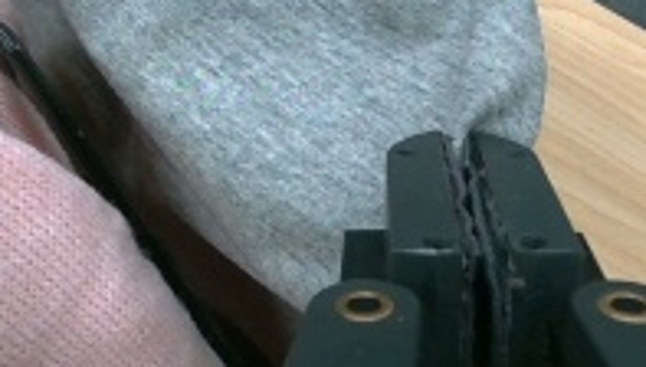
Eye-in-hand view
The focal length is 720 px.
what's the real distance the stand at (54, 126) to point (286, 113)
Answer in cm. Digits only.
4.3

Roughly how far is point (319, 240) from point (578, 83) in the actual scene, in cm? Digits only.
26.4

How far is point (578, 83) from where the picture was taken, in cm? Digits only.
34.3

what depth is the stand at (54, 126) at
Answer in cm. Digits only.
13.6

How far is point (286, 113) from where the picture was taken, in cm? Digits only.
12.9

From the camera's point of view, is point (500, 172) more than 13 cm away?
no

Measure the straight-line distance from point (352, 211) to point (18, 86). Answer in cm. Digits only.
6.4

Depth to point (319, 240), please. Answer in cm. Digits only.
12.0

